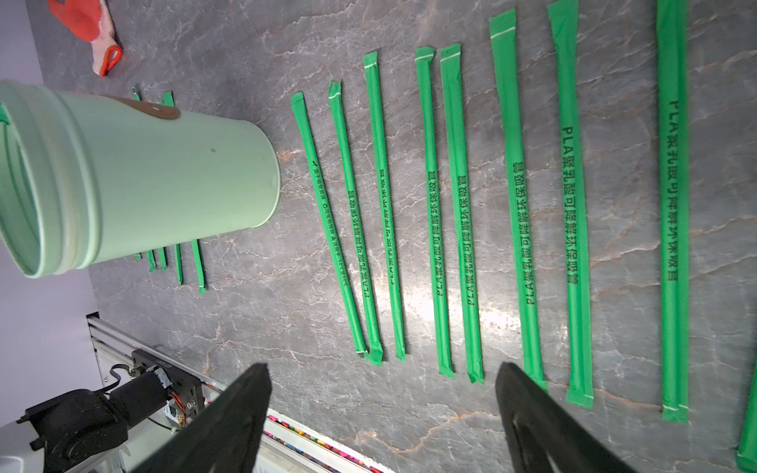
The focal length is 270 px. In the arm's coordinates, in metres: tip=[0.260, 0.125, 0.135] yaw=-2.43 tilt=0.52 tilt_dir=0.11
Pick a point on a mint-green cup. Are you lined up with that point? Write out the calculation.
Mint-green cup: pixel (119, 181)
Where the gripper would land: (451, 272)
Error right in the image: about -0.173 m
Error up in the image: about 0.065 m
Image right, in the arm's axes = (cos(yaw), sin(yaw)) = (cos(-2.43), sin(-2.43)) = (-0.757, -0.653)
Image up, in the arm's axes = (-sin(yaw), cos(yaw)) = (0.653, -0.757)
Move = error right * image right + error up * image up = -0.173 * (-0.757, -0.653) + 0.065 * (0.653, -0.757) = (0.173, 0.064) m
New position = tip + move = (0.260, 0.125) + (0.173, 0.064) = (0.433, 0.189) m
Distance to move = sqrt(0.173^2 + 0.064^2) = 0.184 m
Lined up (within 0.02 m)? 0.184 >= 0.02, so no
